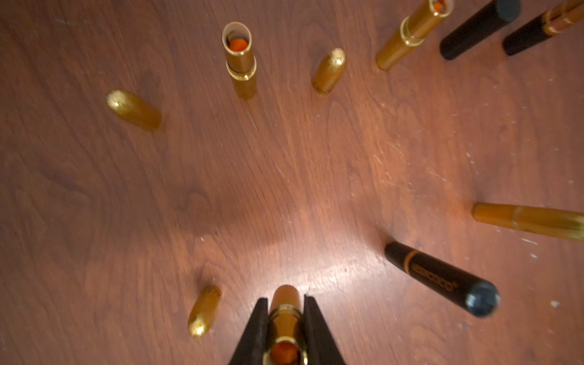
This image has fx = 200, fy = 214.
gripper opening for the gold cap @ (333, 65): 1.8 cm.
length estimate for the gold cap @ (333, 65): 3.6 cm.
